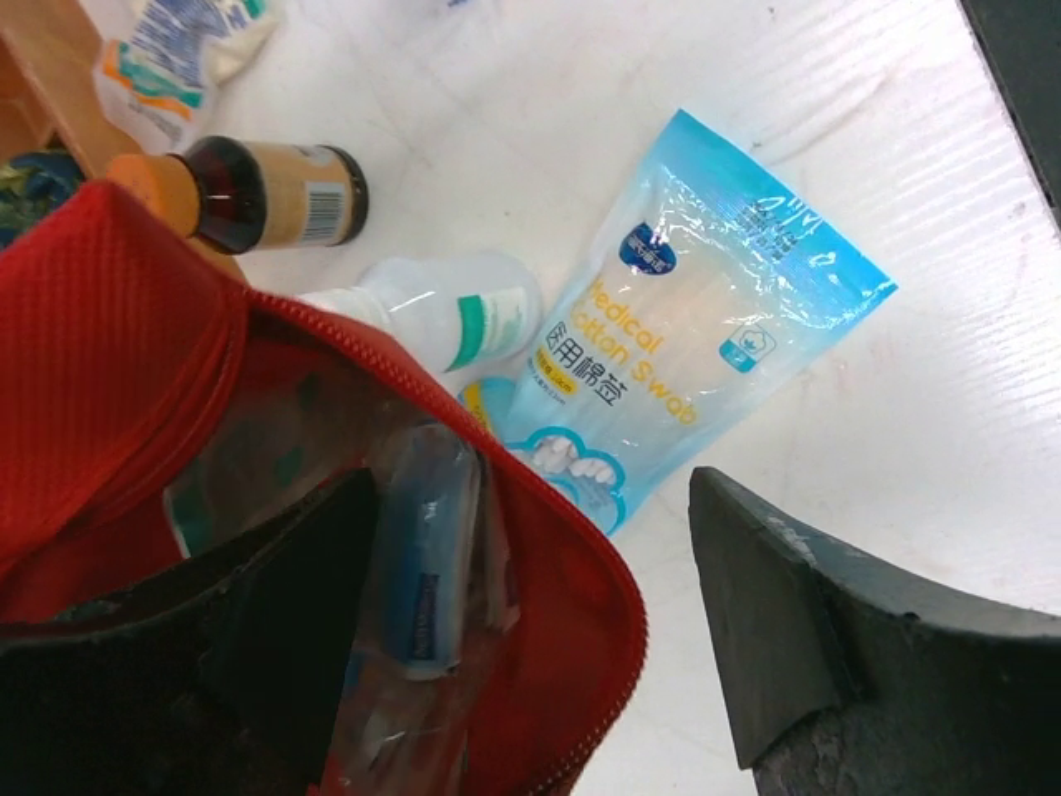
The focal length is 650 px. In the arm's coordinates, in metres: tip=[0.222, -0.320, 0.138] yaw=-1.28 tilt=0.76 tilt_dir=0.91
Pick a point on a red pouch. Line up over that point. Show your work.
Red pouch: pixel (78, 302)
Going straight down, the gripper lands at: (530, 480)
Offset right in the image ≈ -0.017 m
Offset up in the image ≈ 0.050 m
Image right, in the arm's axes = (cos(yaw), sin(yaw)) = (cos(-1.28), sin(-1.28)) = (0.287, -0.958)
Image up, in the arm's axes = (-sin(yaw), cos(yaw)) = (0.958, 0.287)
Move = offset right × image right + offset up × image up = -0.017 × (0.287, -0.958) + 0.050 × (0.958, 0.287) = (0.043, 0.031) m
New position = tip + move = (0.222, -0.320) + (0.043, 0.031) = (0.265, -0.289) m
Length of the move = √(0.043² + 0.031²) = 0.053 m
Lined up already (within 0.02 m)? 0.053 ≥ 0.02, so no
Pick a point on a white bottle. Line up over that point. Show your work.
White bottle: pixel (458, 310)
Going straight down, the gripper lands at: (530, 480)
Offset right in the image ≈ -0.063 m
Offset up in the image ≈ 0.026 m
Image right, in the arm's axes = (cos(yaw), sin(yaw)) = (cos(-1.28), sin(-1.28)) = (0.287, -0.958)
Image up, in the arm's axes = (-sin(yaw), cos(yaw)) = (0.958, 0.287)
Move = offset right × image right + offset up × image up = -0.063 × (0.287, -0.958) + 0.026 × (0.958, 0.287) = (0.007, 0.068) m
New position = tip + move = (0.222, -0.320) + (0.007, 0.068) = (0.229, -0.252) m
Length of the move = √(0.007² + 0.068²) = 0.068 m
Lined up already (within 0.02 m)? 0.068 ≥ 0.02, so no
